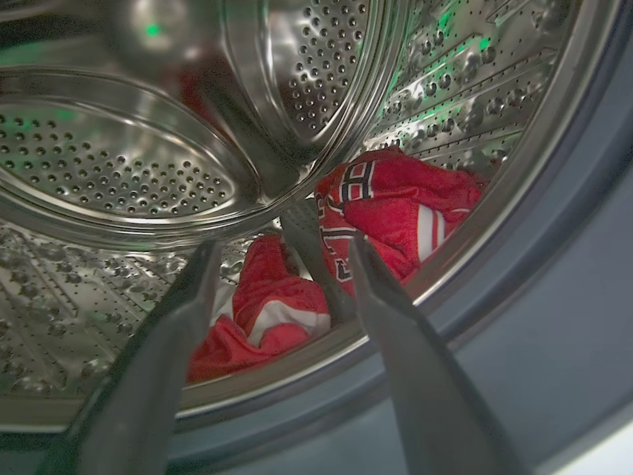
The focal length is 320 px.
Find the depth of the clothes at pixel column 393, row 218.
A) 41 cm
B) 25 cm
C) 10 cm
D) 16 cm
B

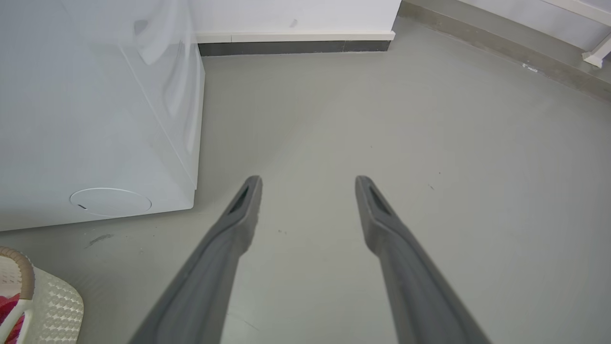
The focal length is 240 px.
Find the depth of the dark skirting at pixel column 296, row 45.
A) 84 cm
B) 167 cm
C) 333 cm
A

